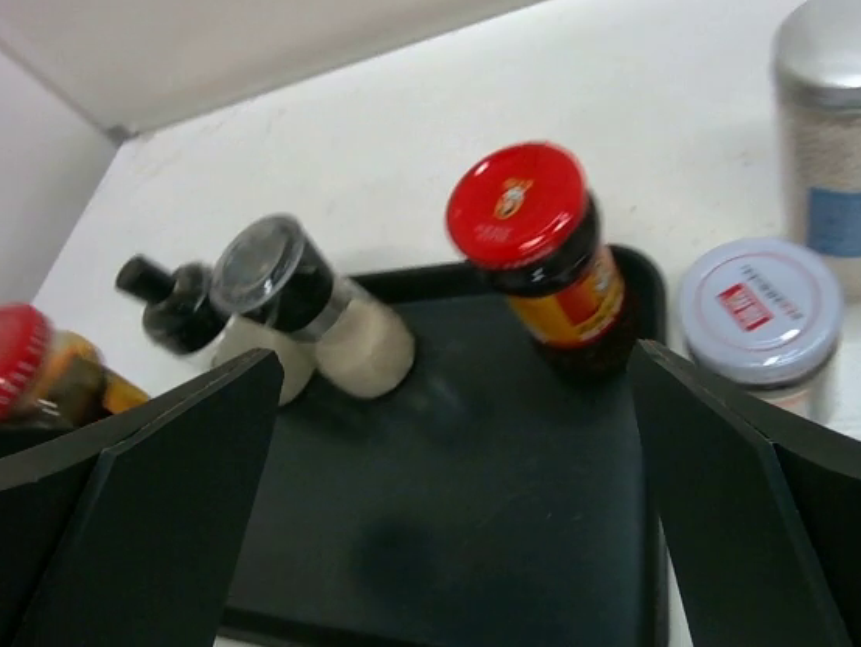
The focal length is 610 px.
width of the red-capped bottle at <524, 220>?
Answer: Approximately 0.052m
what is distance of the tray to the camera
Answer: Approximately 0.348m
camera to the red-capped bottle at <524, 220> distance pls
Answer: Approximately 0.261m
